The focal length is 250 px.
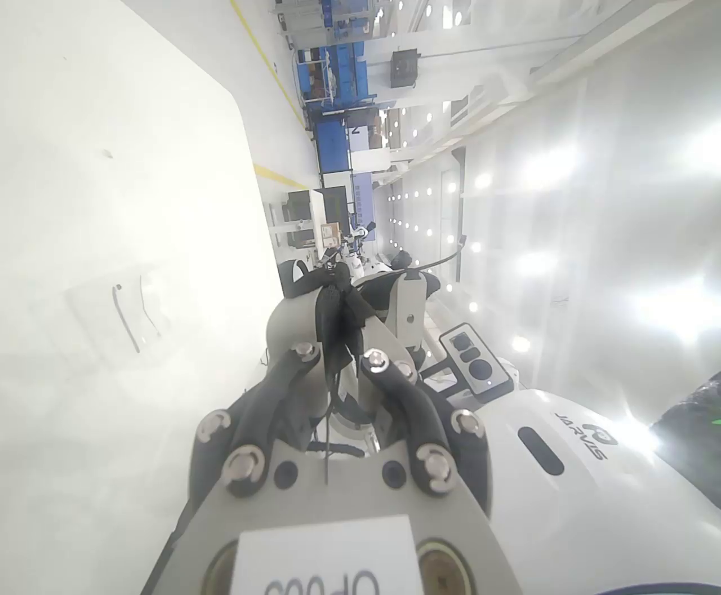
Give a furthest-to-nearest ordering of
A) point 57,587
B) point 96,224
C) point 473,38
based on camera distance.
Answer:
point 473,38
point 96,224
point 57,587

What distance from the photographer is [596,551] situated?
26.1 cm

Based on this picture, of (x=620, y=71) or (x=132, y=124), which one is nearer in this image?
(x=132, y=124)

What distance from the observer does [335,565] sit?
1.84 inches

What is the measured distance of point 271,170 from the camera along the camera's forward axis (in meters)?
3.17

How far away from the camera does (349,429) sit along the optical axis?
0.24 metres

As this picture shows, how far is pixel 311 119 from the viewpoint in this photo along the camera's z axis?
5634mm

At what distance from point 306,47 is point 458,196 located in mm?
4102

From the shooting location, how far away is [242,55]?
257.5 cm

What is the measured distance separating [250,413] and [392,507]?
4.4cm

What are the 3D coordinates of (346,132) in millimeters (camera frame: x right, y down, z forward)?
(0, -3755, 5774)

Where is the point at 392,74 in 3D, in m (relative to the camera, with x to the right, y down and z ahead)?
(0.823, -3.947, 4.481)

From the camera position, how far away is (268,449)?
0.07 meters

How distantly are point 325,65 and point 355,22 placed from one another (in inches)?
32.02

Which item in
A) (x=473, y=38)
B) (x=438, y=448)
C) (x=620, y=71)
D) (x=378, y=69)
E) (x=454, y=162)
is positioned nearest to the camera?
(x=438, y=448)

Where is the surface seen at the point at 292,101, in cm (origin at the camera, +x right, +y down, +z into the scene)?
(-97.1, -349.0, 451.2)

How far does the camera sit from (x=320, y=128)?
5715 millimetres

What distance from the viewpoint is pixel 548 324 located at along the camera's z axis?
3811 mm

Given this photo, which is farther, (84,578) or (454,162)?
(454,162)

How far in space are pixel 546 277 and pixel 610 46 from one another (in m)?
2.62

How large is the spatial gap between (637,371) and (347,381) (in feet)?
14.06

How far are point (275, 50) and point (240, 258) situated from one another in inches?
190.70

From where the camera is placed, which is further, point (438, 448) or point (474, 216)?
point (474, 216)
